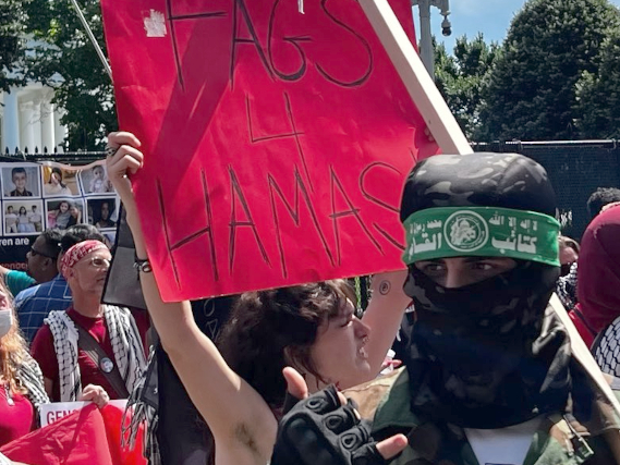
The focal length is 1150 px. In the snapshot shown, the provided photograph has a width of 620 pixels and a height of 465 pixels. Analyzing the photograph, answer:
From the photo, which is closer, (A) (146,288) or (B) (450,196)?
(B) (450,196)

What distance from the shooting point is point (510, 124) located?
1519 inches

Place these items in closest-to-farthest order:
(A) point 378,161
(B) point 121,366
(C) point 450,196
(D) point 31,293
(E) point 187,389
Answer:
(C) point 450,196, (E) point 187,389, (A) point 378,161, (B) point 121,366, (D) point 31,293

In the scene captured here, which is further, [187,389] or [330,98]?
[330,98]

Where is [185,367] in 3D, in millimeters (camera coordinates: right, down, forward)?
(-299, 326, 2766)

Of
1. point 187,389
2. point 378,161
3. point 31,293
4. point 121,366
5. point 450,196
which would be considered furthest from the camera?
point 31,293

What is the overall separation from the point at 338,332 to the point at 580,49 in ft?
125

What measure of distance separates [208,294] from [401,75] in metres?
0.87

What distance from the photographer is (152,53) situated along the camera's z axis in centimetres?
307

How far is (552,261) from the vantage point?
77.4 inches

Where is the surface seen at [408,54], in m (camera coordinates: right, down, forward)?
(0.20, -0.37, 2.39)

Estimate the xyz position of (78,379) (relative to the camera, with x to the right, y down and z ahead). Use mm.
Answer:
(-1023, 651, 5070)

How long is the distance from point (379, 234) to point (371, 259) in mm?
95

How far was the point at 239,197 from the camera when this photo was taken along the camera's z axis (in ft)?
10.2

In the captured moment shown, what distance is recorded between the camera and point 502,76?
128 feet

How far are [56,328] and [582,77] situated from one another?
33.9m

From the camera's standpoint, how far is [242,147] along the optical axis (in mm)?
3162

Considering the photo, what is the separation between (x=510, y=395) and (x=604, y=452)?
180mm

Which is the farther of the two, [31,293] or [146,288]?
[31,293]

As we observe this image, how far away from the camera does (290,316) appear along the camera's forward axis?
300 cm

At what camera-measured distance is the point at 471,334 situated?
1961mm

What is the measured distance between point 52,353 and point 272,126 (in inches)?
91.9

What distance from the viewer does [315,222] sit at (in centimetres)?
319
